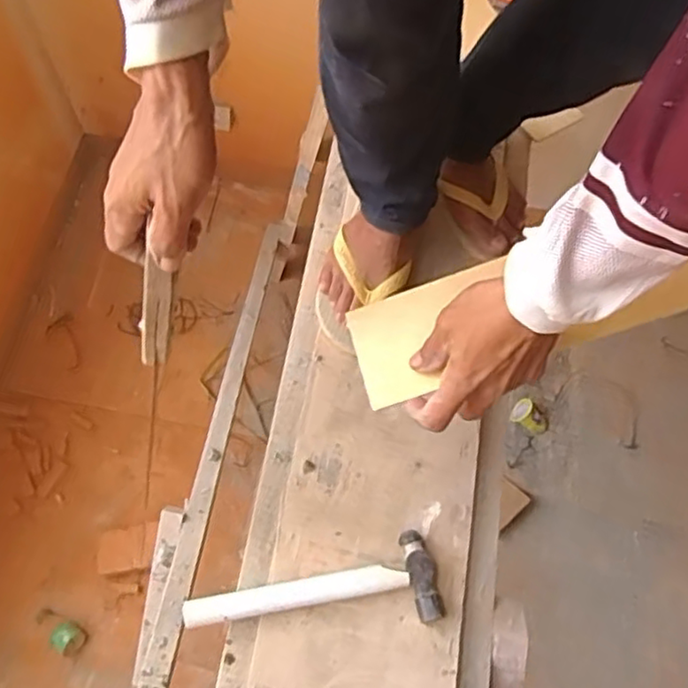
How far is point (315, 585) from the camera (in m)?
0.648
